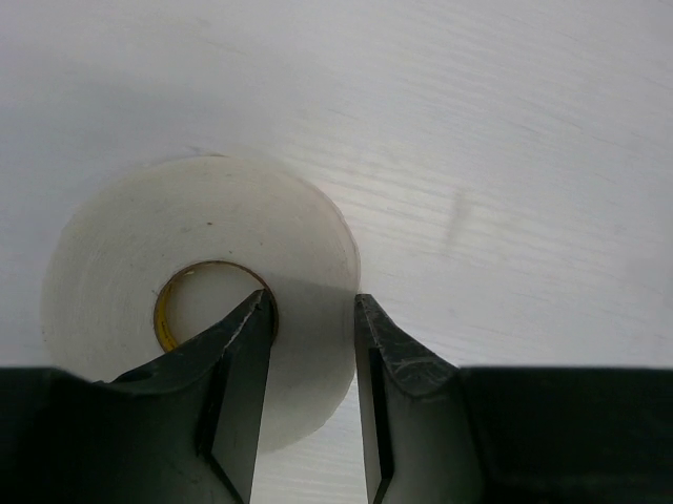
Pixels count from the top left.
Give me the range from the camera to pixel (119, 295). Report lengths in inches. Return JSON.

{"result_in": 5.5}

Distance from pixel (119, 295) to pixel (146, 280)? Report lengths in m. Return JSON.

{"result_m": 0.011}

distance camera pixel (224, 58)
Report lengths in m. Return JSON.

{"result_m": 0.135}

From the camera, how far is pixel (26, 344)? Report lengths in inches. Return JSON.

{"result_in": 5.5}

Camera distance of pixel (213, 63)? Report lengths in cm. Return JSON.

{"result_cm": 13.5}

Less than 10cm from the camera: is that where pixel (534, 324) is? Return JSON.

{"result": false}

